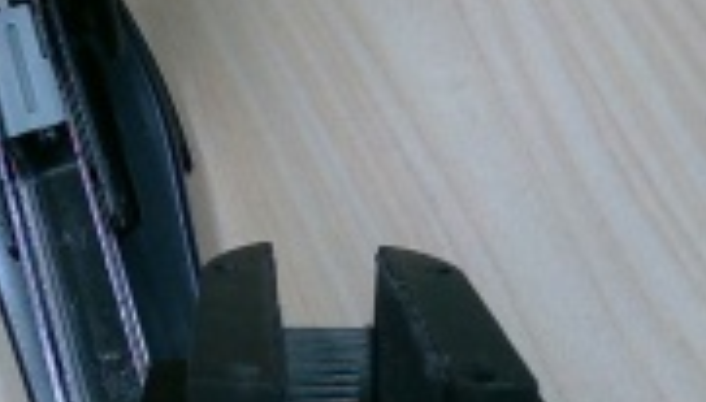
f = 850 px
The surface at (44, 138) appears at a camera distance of 6.5 inches.
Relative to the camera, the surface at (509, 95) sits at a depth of 8.4 inches.
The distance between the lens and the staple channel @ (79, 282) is 6.3 inches.
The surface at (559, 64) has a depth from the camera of 8.6 inches.
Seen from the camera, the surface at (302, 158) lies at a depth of 8.1 inches.
